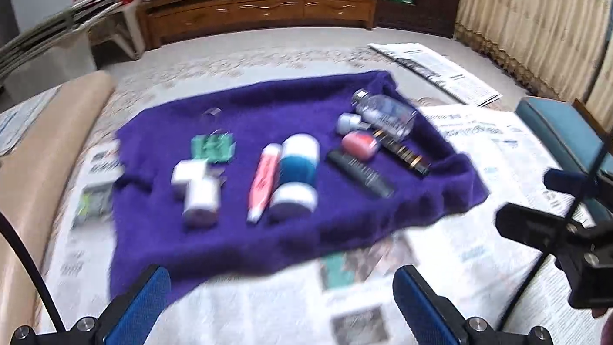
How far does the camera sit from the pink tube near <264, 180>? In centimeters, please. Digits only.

24.3

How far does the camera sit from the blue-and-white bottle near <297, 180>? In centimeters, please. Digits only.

21.6

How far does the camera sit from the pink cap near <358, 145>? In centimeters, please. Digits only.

25.5

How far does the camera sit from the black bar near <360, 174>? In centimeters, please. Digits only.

24.9

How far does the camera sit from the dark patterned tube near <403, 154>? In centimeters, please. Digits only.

26.9

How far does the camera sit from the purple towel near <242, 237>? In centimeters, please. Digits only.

18.3

